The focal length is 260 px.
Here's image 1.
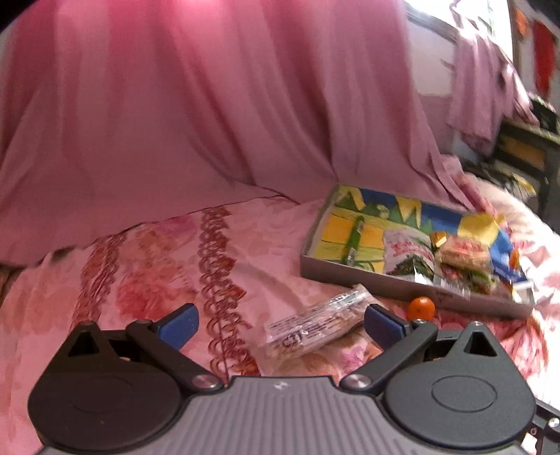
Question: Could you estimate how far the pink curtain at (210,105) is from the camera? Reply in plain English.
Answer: Around 45.4 centimeters.

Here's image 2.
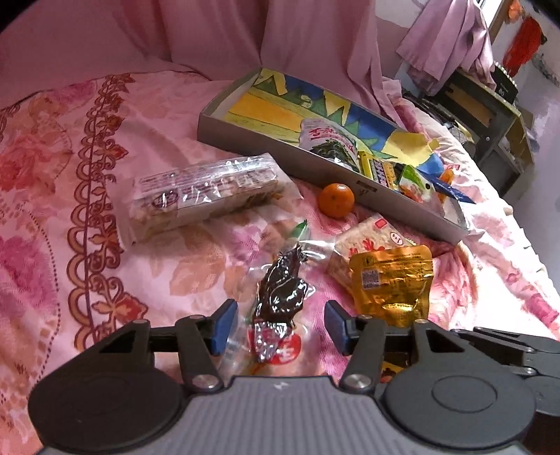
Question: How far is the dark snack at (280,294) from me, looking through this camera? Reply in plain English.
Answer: Roughly 14.9 centimeters.

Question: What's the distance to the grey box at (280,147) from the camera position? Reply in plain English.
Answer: I'd say 23.8 centimeters.

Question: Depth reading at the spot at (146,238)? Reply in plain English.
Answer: Roughly 16.1 centimeters.

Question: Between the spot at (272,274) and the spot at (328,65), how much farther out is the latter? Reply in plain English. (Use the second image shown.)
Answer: About 36.1 centimeters.

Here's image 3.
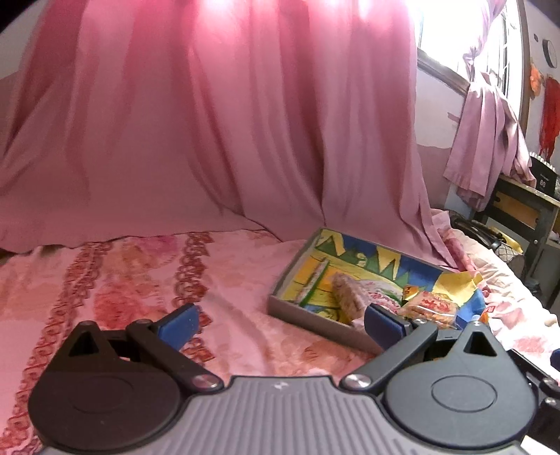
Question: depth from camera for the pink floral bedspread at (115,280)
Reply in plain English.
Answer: It's roughly 31.1 centimeters from the lens.

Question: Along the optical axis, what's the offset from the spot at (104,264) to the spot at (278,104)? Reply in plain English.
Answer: The spot at (278,104) sits 18.5 centimeters further back.

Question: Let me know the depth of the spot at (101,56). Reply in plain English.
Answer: That's 31.0 centimeters.

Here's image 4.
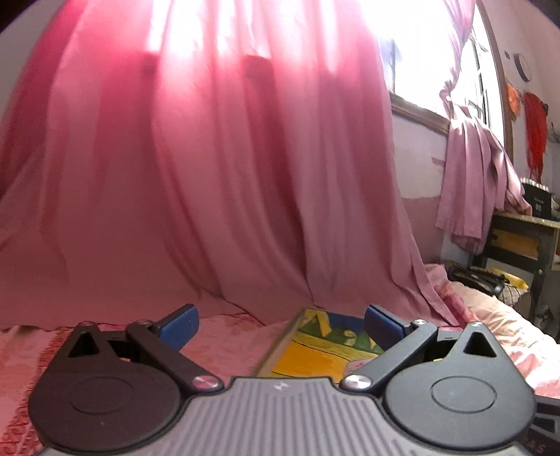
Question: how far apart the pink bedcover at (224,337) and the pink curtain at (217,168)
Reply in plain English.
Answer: About 31.6 centimeters.

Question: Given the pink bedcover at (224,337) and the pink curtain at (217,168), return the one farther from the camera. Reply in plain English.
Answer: Looks like the pink curtain.

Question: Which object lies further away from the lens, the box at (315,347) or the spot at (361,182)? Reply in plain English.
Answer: The spot at (361,182), it's more distant.

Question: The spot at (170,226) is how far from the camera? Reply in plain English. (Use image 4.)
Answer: Depth: 52.1 centimeters.

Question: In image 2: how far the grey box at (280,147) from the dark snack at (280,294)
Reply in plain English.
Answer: They're about 15.0 centimeters apart.

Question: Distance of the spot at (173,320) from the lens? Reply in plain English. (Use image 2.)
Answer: 14.0 centimeters or so.

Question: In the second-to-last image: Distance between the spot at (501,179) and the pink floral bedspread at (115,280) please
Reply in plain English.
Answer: Roughly 118.3 centimeters.

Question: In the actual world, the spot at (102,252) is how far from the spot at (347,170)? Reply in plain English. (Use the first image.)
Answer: Straight line: 57.6 centimeters.

